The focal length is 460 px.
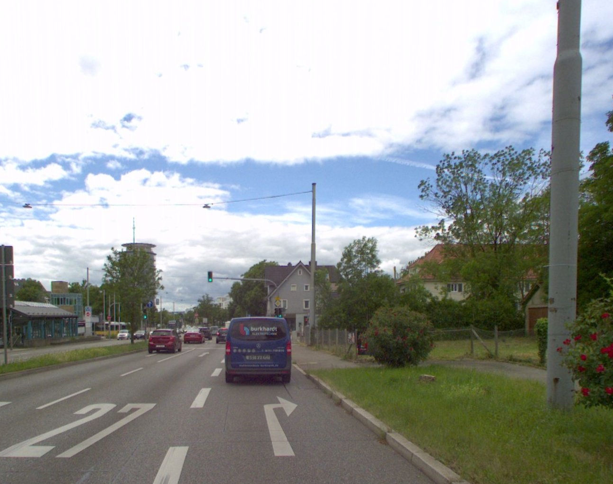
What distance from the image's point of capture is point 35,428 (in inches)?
242

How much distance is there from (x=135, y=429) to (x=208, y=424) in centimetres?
113

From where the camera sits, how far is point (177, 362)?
19340mm

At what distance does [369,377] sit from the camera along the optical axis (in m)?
10.8

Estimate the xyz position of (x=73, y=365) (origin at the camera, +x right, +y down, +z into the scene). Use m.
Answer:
(-9.41, 4.77, 16.79)

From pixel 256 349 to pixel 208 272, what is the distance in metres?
27.7

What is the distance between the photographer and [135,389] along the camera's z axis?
10787 mm

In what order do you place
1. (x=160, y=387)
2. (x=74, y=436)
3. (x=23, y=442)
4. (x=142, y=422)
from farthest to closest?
(x=160, y=387) → (x=142, y=422) → (x=74, y=436) → (x=23, y=442)

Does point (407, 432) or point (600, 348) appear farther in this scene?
point (407, 432)

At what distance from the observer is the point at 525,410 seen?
21.9ft

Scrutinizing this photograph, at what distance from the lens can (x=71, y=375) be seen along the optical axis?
43.7 feet

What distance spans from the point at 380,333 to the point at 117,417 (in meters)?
7.88

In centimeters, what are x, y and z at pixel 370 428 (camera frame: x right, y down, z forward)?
(93, 275, 669)

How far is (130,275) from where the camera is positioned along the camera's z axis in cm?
3298

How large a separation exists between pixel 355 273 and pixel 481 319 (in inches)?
371

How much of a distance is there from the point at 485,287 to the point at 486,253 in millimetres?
5762

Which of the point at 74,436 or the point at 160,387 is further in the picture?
the point at 160,387

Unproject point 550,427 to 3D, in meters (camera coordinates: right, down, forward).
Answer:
(3.08, 2.37, 6.05)

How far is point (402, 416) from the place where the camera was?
6.69 m

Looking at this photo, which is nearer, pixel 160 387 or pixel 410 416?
pixel 410 416

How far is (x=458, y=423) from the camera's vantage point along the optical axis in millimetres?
6229

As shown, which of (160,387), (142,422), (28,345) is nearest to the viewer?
(142,422)

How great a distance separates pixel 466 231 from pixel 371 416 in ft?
117
